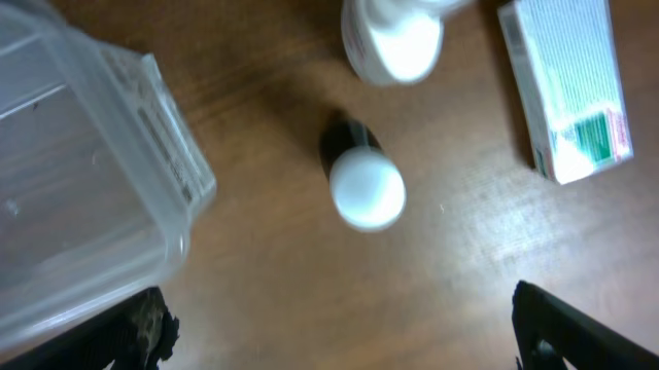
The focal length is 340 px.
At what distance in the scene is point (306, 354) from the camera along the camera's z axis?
290 millimetres

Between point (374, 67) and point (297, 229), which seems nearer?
point (374, 67)

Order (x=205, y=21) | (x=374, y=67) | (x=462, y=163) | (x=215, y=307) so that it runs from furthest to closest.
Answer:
(x=215, y=307) > (x=462, y=163) > (x=205, y=21) > (x=374, y=67)

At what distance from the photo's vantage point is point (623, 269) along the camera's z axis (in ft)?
0.906

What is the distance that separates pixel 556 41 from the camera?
198mm

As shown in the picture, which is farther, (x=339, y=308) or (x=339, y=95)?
(x=339, y=308)

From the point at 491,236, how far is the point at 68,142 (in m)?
0.324

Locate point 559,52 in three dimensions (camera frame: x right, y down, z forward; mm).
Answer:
(141, -79, 199)

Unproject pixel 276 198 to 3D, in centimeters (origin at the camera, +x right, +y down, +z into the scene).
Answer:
(-3.7, 1.1, 25.1)

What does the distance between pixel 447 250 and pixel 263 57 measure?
20.1 cm

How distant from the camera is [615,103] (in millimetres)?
210

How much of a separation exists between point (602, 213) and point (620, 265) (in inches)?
2.10

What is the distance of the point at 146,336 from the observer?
83 millimetres

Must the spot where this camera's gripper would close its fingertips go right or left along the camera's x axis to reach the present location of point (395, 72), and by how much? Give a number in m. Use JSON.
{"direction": "right", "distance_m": 0.029}

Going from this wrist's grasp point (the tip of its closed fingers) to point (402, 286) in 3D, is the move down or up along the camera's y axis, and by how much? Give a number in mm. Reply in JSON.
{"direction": "down", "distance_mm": 49}

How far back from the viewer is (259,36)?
0.724 feet

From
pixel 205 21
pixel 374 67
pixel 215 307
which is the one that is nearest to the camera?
pixel 374 67

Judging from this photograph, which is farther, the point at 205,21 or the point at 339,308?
the point at 339,308

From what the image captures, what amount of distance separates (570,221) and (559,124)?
9.5cm

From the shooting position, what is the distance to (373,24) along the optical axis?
4.97 inches

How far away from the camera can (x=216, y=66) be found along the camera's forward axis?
22.5 centimetres

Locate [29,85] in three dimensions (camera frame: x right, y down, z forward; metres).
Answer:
(-0.202, -0.067, 0.225)

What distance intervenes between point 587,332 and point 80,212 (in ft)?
0.986

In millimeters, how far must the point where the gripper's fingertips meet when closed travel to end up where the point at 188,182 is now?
131

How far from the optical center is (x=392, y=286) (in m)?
0.274

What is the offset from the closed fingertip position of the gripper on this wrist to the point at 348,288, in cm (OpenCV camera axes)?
(1.8, 5.1, 17.9)

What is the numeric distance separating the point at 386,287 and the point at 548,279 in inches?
5.35
